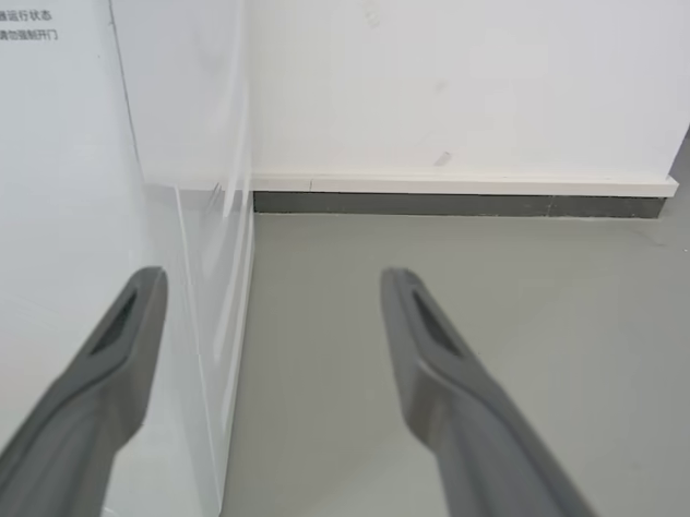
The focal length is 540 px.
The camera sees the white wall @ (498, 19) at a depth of 30.7 in.
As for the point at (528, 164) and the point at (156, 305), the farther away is the point at (528, 164).
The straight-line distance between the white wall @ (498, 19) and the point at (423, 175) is 10.0 in.
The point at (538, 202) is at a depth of 37.3 in.
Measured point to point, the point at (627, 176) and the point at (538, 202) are 5.5 in apart.
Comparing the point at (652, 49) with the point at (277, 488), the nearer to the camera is the point at (277, 488).
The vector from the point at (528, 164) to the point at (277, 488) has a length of 25.4 in.
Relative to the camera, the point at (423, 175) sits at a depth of 36.0 in.
